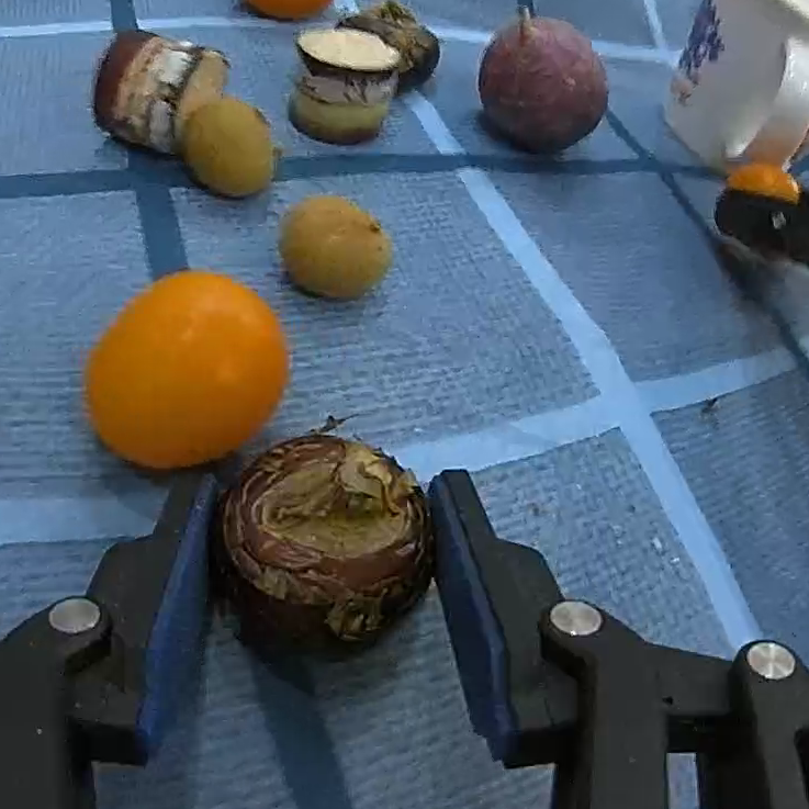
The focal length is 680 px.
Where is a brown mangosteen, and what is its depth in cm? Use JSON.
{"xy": [325, 553], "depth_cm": 10.1}
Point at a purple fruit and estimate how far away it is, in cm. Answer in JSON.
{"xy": [542, 83], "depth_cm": 21.8}
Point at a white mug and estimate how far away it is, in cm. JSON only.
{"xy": [767, 70], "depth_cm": 23.3}
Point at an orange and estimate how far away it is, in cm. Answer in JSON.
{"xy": [188, 369], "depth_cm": 11.5}
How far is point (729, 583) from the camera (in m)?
0.136
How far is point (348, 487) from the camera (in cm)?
10.4
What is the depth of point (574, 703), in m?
0.065
